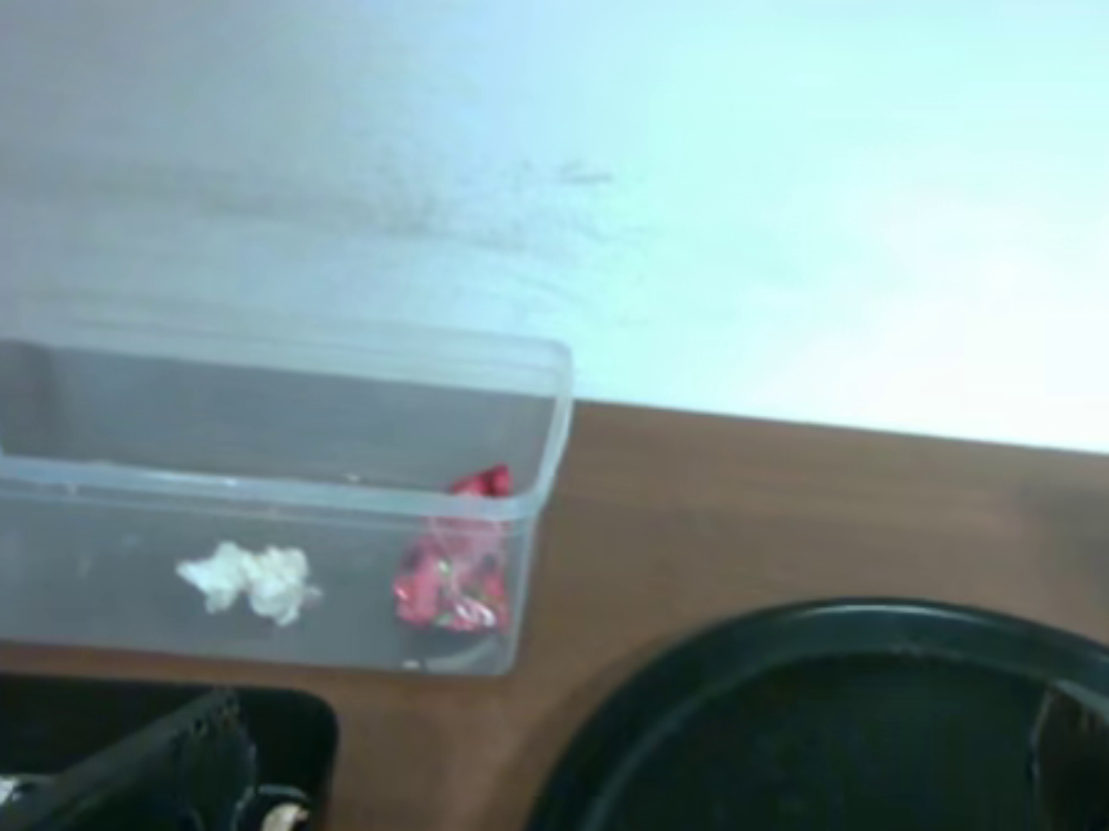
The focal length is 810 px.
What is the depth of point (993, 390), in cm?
63.9
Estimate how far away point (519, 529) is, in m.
0.307
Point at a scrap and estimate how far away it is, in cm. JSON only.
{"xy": [254, 576], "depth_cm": 31.8}
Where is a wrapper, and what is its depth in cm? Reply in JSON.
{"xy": [452, 571], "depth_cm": 31.9}
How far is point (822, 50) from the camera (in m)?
0.530
